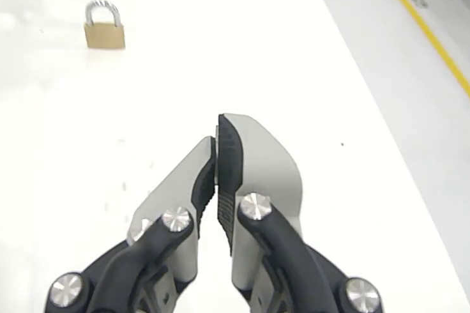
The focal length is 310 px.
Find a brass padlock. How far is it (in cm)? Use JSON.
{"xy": [102, 36], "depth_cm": 36.7}
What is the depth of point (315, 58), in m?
0.430
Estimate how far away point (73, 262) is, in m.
0.246
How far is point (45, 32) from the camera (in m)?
0.381
